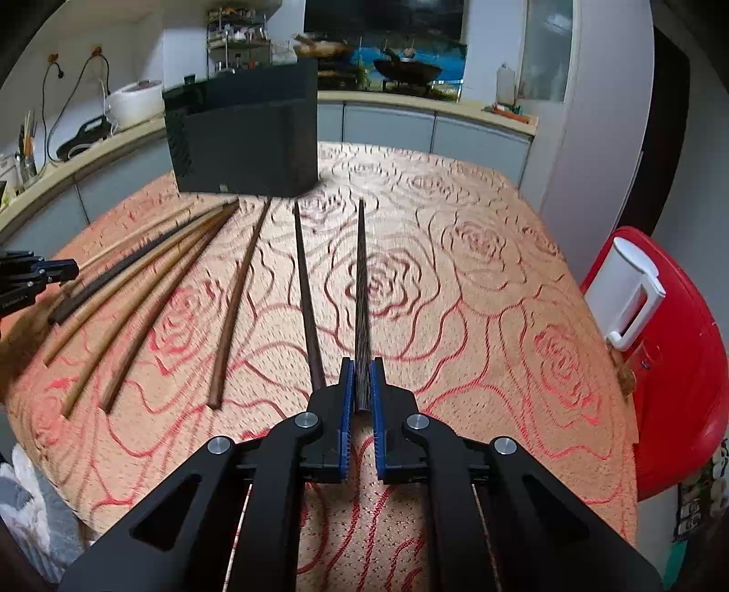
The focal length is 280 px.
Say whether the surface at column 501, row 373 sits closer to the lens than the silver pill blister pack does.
Not in view
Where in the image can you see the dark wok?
column 408, row 68
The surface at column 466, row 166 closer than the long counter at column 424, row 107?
Yes
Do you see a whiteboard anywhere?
No
